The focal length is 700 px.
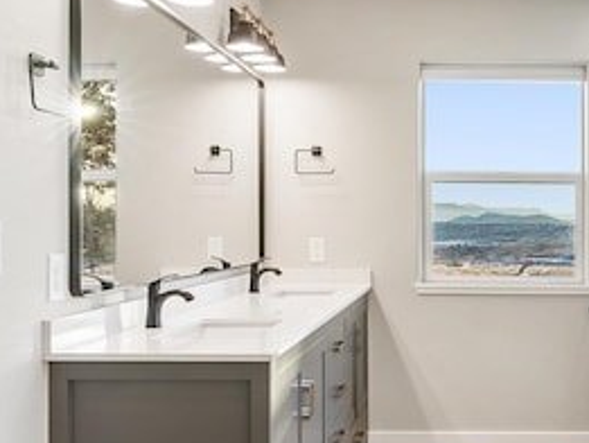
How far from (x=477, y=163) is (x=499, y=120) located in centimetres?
27

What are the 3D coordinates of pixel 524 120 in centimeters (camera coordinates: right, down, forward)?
(126, -56, 370)

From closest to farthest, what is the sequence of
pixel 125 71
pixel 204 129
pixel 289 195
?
pixel 125 71, pixel 204 129, pixel 289 195

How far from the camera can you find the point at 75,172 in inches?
83.2

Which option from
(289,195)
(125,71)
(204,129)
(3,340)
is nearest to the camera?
(3,340)

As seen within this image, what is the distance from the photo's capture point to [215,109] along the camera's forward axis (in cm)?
329

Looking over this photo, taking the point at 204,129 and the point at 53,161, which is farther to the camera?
the point at 204,129

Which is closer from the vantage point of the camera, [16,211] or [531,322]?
[16,211]

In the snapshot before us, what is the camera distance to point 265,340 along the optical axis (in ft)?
6.90

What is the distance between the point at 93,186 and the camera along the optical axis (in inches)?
87.9

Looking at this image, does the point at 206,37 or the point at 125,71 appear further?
the point at 206,37

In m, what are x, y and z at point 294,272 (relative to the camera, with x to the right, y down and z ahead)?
(0.02, 0.27, 3.87)

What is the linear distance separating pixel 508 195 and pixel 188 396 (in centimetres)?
238

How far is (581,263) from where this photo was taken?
141 inches

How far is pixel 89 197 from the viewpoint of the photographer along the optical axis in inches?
86.9

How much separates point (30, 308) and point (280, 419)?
69 centimetres

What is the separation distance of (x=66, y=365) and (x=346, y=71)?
235 cm

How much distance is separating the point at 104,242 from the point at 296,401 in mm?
744

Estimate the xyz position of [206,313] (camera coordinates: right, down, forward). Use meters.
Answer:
(-0.32, 0.36, 2.95)

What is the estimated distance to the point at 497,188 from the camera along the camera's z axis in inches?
148

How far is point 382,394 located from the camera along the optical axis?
149 inches

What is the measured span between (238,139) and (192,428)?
1858 millimetres

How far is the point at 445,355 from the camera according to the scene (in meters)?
3.72
